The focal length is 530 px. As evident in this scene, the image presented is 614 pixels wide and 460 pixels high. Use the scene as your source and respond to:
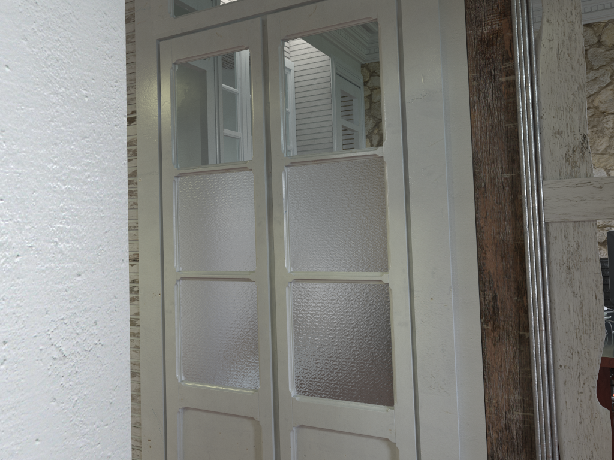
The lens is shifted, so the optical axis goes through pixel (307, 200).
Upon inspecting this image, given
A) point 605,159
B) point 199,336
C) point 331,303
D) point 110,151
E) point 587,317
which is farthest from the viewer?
point 605,159

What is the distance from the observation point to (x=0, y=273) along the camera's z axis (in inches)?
11.2

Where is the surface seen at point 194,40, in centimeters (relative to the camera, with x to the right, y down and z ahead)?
(-45, -63, 210)

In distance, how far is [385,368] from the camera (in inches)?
67.6

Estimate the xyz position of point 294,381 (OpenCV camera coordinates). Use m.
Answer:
(-0.04, 0.64, 1.87)

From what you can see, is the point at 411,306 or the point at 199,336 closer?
the point at 411,306

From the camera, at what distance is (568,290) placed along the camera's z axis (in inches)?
58.7

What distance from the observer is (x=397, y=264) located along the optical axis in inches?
66.7

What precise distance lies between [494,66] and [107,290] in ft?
4.92

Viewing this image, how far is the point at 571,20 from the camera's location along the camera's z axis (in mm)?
1511

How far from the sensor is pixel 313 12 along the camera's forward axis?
187cm

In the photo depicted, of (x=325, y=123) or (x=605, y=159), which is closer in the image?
(x=325, y=123)

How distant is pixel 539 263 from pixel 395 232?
17.0 inches

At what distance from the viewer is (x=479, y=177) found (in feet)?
5.26

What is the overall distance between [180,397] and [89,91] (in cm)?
196

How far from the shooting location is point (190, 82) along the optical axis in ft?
6.97

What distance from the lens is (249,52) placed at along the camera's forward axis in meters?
2.00

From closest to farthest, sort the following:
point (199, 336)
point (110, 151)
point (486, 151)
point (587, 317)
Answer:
1. point (110, 151)
2. point (587, 317)
3. point (486, 151)
4. point (199, 336)

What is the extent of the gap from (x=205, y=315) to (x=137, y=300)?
13.7 inches

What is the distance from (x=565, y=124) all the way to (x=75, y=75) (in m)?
1.47

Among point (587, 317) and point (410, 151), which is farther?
point (410, 151)

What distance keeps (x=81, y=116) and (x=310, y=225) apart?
153 centimetres

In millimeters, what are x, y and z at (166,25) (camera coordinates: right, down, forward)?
(-573, -716, 2171)
